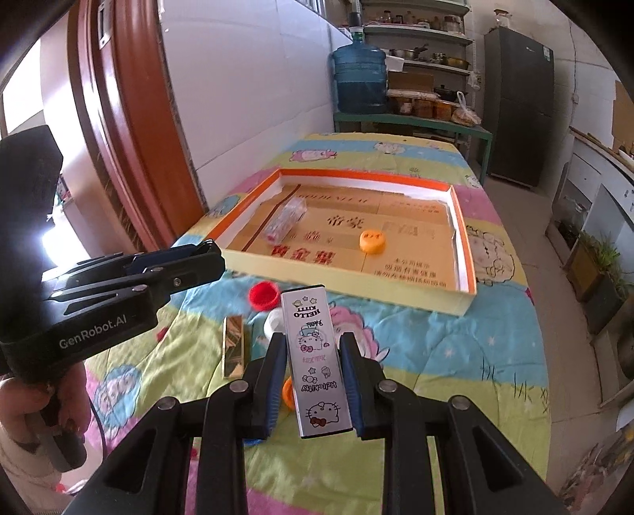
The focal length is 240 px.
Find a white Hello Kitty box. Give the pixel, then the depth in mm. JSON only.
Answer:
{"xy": [314, 356], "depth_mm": 115}

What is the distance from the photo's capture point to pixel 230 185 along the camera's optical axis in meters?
0.456

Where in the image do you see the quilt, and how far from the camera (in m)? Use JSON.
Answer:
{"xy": [455, 356], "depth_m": 0.175}

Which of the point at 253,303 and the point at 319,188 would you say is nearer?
the point at 253,303

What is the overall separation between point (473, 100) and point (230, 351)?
2.437m

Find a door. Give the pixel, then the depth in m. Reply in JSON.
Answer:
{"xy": [131, 131], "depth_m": 0.223}

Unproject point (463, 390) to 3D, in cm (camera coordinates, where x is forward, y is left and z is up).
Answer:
(15.3, -11.9, -9.1)

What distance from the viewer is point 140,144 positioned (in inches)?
9.62

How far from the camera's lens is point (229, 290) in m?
0.252

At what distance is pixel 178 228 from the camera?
36.0 centimetres

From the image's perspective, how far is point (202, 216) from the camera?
404 millimetres

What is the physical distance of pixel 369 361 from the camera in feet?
0.314

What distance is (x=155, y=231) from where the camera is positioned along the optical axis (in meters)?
0.360

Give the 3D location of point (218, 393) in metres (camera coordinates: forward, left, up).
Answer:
(0.072, 0.033, -0.040)

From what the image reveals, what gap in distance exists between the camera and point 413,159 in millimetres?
496

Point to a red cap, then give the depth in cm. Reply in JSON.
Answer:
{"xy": [263, 295], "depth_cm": 24.0}

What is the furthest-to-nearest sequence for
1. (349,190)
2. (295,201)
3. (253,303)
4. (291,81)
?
(291,81) > (349,190) > (295,201) > (253,303)

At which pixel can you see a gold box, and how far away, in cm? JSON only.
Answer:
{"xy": [234, 347], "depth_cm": 18.9}

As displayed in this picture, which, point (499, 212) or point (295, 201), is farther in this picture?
point (499, 212)

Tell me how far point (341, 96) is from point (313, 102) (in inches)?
14.14

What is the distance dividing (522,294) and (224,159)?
53.6 centimetres

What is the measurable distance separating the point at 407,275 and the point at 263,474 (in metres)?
0.227

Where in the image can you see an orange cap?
[289, 391]
